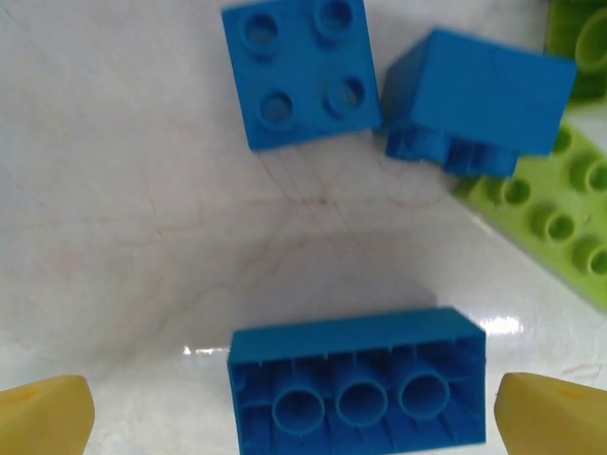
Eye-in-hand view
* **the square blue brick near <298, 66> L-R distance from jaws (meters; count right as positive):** 0.001
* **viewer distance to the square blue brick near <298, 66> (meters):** 0.088
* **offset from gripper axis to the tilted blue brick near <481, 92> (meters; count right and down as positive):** [0.039, -0.064]
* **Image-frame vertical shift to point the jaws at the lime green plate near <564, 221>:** up
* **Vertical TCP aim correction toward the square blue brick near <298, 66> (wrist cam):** up
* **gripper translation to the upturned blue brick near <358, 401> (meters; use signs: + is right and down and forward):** [0.017, 0.012, 0.009]
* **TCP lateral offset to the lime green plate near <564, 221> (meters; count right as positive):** 0.073
